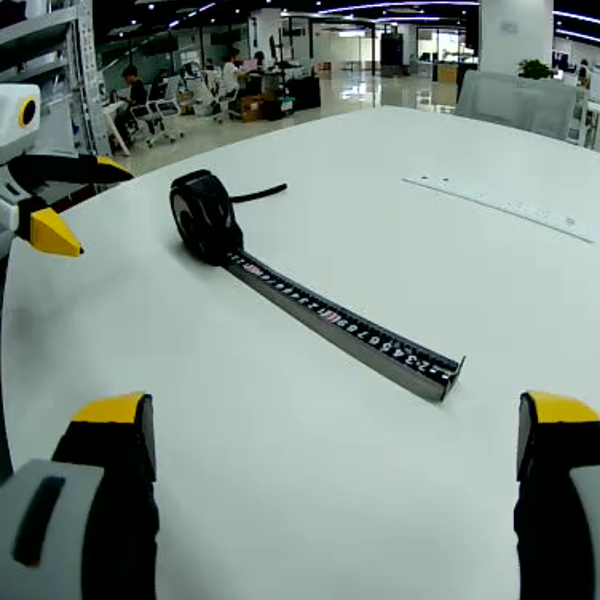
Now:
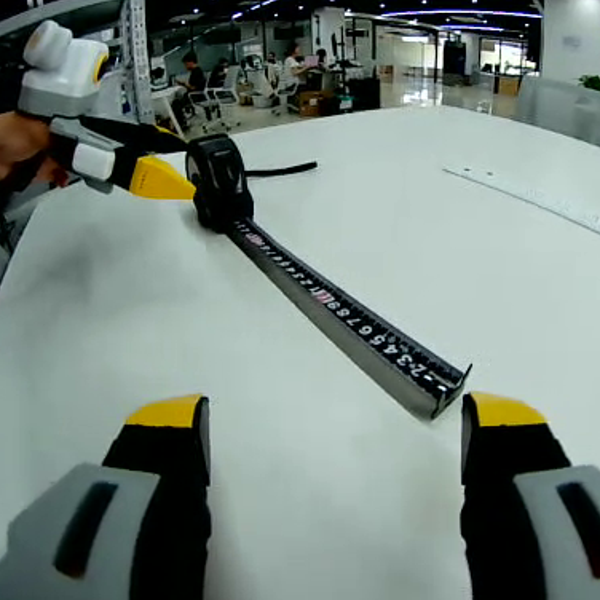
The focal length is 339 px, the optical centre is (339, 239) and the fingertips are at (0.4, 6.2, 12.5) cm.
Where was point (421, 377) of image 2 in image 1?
[427, 371]
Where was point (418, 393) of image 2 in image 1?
[427, 383]
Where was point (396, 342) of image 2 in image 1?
[401, 346]
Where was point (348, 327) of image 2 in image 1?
[360, 340]
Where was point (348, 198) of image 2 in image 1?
[323, 218]
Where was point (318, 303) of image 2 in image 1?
[328, 323]
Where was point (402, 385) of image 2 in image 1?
[413, 379]
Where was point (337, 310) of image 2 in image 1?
[346, 327]
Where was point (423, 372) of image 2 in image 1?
[428, 367]
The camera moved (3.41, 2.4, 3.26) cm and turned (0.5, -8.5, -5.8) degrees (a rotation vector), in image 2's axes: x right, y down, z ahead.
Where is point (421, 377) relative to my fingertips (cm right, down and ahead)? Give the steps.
Same point in image 1: (427, 371)
Lens distortion: large, but it has little effect on this depth
With the camera's turn undone = (427, 371) rotated by (-0.5, 8.5, 5.8) degrees = (469, 392)
Disparity in x = 469 - 421 = 48 px
Pixels from centre = 469 - 339 = 130 px
Depth = (focal length * move right - pixels from centre * move ahead) / disparity = (339 * 3.41 - 130 * 3.26) / 48 = (1155.99 - 423.8) / 48 = 732.19 / 48 = 15.3 cm
Right of the camera ≈ 4.0 cm
Down from the camera ≈ 6.8 cm
Offset = (right, down, depth) - fingertips = (4.0, 6.8, 15.3) - (0.4, 6.2, 12.5) = (3.6, 0.6, 2.8) cm
Between the fingers? no
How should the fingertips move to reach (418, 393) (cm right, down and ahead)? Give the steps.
Same point in image 1: (427, 383)
Lens distortion: large, but it has little effect on this depth
With the camera's turn undone = (427, 383) rotated by (-0.5, 8.5, 5.8) degrees = (467, 405)
Disparity in x = 467 - 418 = 49 px
Pixels from centre = 467 - 339 = 128 px
Depth = (focal length * move right - pixels from centre * move ahead) / disparity = (339 * 3.41 - 128 * 3.26) / 49 = (1155.99 - 417.28) / 49 = 738.71 / 49 = 15.1 cm
Right of the camera ≈ 3.9 cm
Down from the camera ≈ 7.5 cm
Offset = (right, down, depth) - fingertips = (3.9, 7.5, 15.1) - (0.4, 6.2, 12.5) = (3.5, 1.3, 2.6) cm
Between the fingers? no
